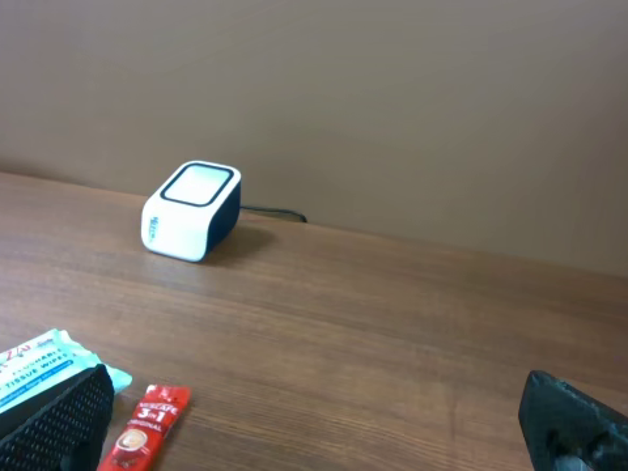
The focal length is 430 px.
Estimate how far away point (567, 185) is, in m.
0.560
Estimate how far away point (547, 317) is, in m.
0.478
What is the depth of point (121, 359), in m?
0.352
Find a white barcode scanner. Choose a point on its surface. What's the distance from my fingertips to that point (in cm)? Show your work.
Where the fingertips would meet: pixel (315, 389), depth ~ 9.5 cm
White barcode scanner: pixel (191, 209), depth ~ 49.5 cm
Ahead = object depth - fingertip depth = 49.5 - 9.5 = 40.0 cm
Right of the fingertips ~ -14.6 cm
Down from the fingertips ~ -6.3 cm
Distance = sqrt(ahead**2 + right**2 + down**2) = sqrt(40.0**2 + (-14.6)**2 + (-6.3)**2) = 43.0 cm
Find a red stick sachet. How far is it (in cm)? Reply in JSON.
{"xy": [161, 404], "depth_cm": 30.1}
